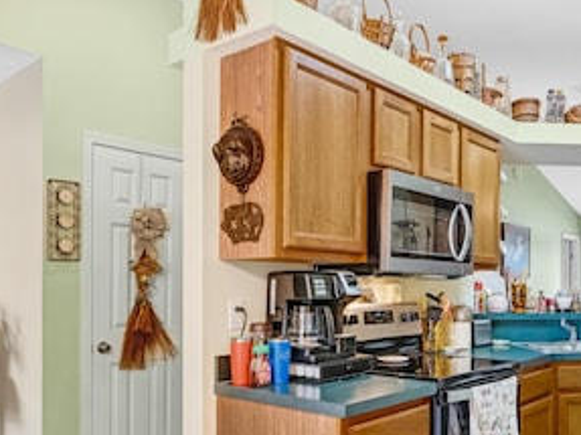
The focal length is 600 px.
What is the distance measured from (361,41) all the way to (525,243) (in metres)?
5.28

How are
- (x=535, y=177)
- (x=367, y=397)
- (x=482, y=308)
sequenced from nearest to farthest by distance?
1. (x=367, y=397)
2. (x=482, y=308)
3. (x=535, y=177)

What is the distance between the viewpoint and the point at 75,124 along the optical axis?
3490mm

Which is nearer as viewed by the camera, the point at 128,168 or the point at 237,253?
the point at 237,253

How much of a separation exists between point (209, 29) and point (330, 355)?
51.4 inches

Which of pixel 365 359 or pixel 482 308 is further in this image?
pixel 482 308

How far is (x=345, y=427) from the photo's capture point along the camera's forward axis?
1.84 m

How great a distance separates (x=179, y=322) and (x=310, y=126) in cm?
196

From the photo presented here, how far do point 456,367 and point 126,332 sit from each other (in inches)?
76.9

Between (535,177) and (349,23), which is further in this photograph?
(535,177)

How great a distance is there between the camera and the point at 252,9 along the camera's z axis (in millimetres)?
2257

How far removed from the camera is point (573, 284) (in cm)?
958

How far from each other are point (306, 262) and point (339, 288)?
17 centimetres

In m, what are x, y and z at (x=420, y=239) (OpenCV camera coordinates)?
(0.61, 0.11, 2.80)

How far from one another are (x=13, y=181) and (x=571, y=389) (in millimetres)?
3354

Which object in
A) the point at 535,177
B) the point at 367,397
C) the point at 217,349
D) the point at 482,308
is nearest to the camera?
the point at 367,397

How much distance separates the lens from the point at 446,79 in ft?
10.5

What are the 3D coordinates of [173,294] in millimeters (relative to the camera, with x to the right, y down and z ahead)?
(-730, 502, 3839)

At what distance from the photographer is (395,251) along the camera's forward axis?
263 cm

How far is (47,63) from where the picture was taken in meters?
3.42

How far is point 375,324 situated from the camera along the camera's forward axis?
9.41 ft

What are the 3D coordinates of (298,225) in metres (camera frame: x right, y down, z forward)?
(0.04, 0.04, 2.27)

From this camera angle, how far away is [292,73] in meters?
2.31
